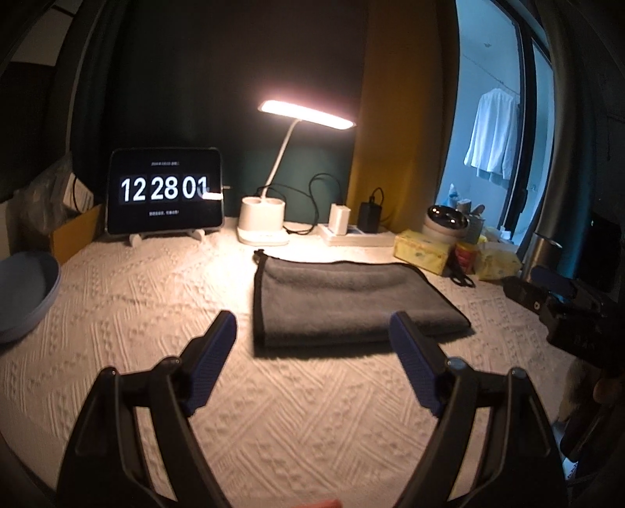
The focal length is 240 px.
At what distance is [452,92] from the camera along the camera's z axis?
440mm

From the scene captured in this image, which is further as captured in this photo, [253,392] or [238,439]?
[253,392]

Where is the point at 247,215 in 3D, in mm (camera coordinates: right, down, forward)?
(-129, -76, 475)

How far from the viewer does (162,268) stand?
12.52 inches

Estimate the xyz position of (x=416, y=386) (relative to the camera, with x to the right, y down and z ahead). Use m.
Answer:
(0.041, 0.052, 0.076)

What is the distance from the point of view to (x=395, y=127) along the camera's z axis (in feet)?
1.634

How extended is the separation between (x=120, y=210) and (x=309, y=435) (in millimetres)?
470

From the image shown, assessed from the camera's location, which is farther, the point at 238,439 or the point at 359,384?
the point at 359,384

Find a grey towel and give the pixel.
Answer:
(344, 301)

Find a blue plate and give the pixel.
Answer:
(24, 288)

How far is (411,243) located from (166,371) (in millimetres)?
492

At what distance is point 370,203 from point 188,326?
45.0 centimetres

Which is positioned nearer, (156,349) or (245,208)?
(156,349)

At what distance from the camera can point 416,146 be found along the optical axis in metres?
0.504

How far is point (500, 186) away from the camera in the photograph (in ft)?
4.812

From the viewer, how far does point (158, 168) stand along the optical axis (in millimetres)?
391

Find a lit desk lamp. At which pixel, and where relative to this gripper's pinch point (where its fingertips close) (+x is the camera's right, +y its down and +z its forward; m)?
(265, 222), offset (-0.093, -0.098, 0.355)

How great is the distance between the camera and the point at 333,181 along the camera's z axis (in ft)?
1.795

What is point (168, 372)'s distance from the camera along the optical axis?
6.4 cm

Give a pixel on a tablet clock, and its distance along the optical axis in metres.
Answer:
(164,191), 0.400 metres

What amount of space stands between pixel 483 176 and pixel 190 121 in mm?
2219
